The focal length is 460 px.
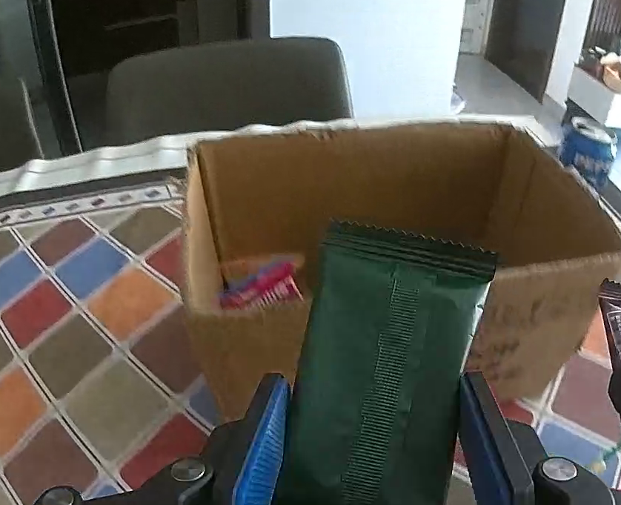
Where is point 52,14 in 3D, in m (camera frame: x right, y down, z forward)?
(-0.864, -0.764, 1.161)

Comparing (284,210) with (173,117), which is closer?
(284,210)

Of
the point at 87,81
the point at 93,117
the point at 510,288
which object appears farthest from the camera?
the point at 87,81

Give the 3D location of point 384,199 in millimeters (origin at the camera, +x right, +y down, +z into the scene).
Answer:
(53, -39, 329)

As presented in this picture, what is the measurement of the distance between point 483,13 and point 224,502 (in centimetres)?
372.5

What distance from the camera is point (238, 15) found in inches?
49.29

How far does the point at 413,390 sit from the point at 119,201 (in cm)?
48.4

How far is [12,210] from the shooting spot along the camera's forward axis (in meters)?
0.515

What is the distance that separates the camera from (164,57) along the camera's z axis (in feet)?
1.999

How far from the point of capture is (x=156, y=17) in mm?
2772

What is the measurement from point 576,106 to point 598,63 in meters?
0.314

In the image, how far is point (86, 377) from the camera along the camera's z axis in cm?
32.6

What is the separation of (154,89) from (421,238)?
1.972ft

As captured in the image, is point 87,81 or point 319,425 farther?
point 87,81

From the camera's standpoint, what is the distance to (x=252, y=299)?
0.991ft

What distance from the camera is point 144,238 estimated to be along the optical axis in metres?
0.456

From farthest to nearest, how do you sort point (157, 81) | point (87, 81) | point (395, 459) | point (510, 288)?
point (87, 81) → point (157, 81) → point (510, 288) → point (395, 459)

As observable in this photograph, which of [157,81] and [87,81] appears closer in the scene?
[157,81]

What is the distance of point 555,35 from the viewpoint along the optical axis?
95.07 inches

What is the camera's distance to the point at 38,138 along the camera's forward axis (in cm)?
68.9

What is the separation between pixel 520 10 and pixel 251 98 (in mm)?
3124

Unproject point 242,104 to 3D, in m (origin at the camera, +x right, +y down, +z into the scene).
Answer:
(-0.103, -0.215, 0.642)

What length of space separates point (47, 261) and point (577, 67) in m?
2.553
